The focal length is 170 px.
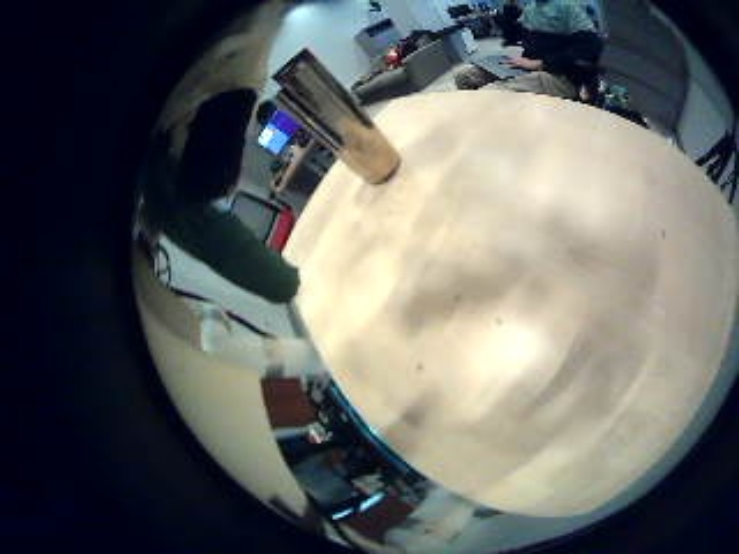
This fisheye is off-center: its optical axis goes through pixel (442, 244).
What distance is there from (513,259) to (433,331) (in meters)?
0.14

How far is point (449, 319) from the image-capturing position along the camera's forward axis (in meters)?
0.22

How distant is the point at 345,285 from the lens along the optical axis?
309mm

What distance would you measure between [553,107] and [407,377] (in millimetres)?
566

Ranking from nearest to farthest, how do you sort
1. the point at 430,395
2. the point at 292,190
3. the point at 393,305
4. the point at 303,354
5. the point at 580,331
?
1. the point at 580,331
2. the point at 430,395
3. the point at 393,305
4. the point at 303,354
5. the point at 292,190

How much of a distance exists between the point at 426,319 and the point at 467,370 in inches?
3.41

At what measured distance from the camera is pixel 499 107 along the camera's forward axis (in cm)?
32.2

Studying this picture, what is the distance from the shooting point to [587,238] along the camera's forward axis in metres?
0.18

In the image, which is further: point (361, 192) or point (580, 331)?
point (361, 192)

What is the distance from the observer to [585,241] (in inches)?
7.15

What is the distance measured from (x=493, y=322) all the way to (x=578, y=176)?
244mm

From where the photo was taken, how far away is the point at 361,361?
0.24 m

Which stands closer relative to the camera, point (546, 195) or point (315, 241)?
point (546, 195)

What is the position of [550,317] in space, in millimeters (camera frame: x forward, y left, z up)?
(171, -124, -85)

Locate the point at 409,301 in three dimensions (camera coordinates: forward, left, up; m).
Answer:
(0.246, 0.050, -0.085)

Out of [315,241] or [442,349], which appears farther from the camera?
[315,241]

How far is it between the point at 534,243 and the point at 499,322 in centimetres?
10.8

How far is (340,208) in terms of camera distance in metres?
0.41

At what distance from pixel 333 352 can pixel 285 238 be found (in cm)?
141.4

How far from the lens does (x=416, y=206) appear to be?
303mm

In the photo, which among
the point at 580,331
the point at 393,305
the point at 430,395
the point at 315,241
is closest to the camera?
the point at 580,331

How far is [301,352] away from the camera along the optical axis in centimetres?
27.6

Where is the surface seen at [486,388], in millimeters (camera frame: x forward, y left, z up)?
(167, -51, -176)
